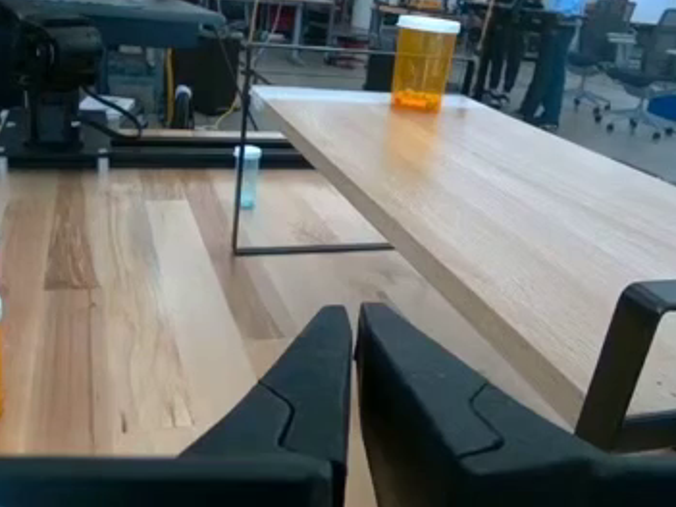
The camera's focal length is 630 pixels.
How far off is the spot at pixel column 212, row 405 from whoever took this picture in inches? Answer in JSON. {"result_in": 14.2}
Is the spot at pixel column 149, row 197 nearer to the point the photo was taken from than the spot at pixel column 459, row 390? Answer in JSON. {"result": false}
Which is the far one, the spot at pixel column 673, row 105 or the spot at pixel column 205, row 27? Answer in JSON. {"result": "spot at pixel column 673, row 105"}
